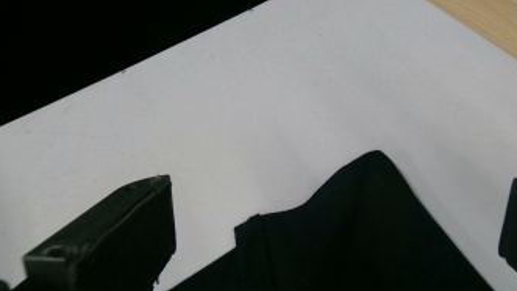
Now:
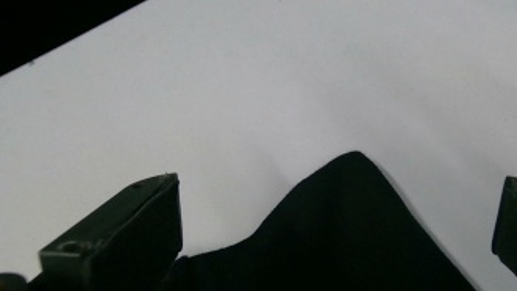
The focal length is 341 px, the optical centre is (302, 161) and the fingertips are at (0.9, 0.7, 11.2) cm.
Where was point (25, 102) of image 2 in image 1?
[122, 102]
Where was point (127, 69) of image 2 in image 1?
[200, 81]
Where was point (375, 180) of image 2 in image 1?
[393, 177]
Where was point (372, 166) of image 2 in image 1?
[391, 164]
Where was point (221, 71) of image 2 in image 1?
[274, 87]
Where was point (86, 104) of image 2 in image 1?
[170, 106]
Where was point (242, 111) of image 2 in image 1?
[290, 119]
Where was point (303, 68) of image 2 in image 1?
[338, 89]
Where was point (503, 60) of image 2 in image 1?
[484, 93]
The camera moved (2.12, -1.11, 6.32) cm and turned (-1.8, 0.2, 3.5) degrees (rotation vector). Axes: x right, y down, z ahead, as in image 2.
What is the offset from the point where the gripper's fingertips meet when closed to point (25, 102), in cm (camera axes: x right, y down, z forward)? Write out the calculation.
Same point in image 1: (122, 102)
Lens distortion: small
Without the rotation = (122, 102) rotated by (1.8, -0.2, -3.5) degrees = (116, 102)
Disparity in x = 116 - 25 = 91 px
Pixels from centre = 116 - 302 = -186 px
Depth = (focal length * move right - pixels from centre * move ahead) / disparity = (341 * 2.12 - (-186) * 6.32) / 91 = (722.92 - (-1175.52)) / 91 = 1898.44 / 91 = 20.9 cm
Right of the camera ~ -17.2 cm
Down from the camera ~ -3.6 cm
From the fingertips = (right, down, depth) - fingertips = (-17.2, -3.6, 20.9) - (0.9, 0.7, 11.2) = (-18.1, -4.3, 9.7) cm
Would the fingertips close on that exact spot? no
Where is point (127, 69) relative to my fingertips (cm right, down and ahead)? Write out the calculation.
Same point in image 1: (200, 81)
Lens distortion: small
Without the rotation = (200, 81) rotated by (1.8, -0.2, -3.5) degrees = (193, 76)
Disparity in x = 193 - 127 = 66 px
Pixels from centre = 193 - 302 = -109 px
Depth = (focal length * move right - pixels from centre * move ahead) / disparity = (341 * 2.12 - (-109) * 6.32) / 66 = (722.92 - (-688.88)) / 66 = 1411.8 / 66 = 21.4 cm
Right of the camera = (x - centre x) * depth / focal length = (127 - 302) * 21.4 / 341 = -11.0 cm
Down from the camera = (y - centre y) * depth / focal length = (69 - 161) * 21.4 / 341 = -5.8 cm
From the fingertips = (right, down, depth) - fingertips = (-11.0, -5.8, 21.4) - (0.9, 0.7, 11.2) = (-11.9, -6.5, 10.2) cm
Would the fingertips close on that exact spot? no
